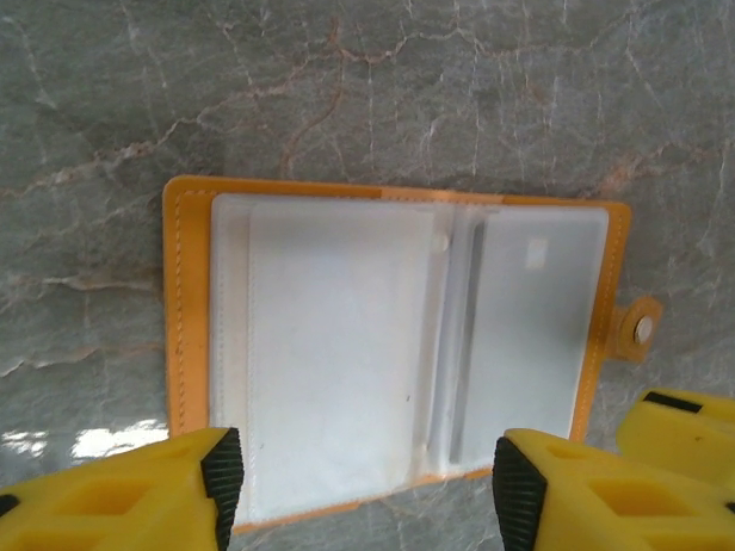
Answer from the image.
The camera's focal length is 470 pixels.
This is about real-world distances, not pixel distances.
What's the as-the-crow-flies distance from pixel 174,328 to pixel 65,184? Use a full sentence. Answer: Pixel 65,184 lies at a distance from pixel 174,328 of about 4.3 centimetres.
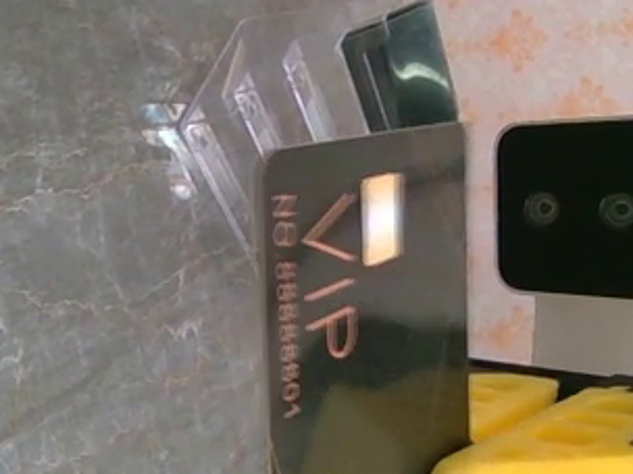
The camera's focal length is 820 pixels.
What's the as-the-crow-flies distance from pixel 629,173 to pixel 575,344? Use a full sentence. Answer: Pixel 575,344 lies at a distance from pixel 629,173 of about 4.4 centimetres.
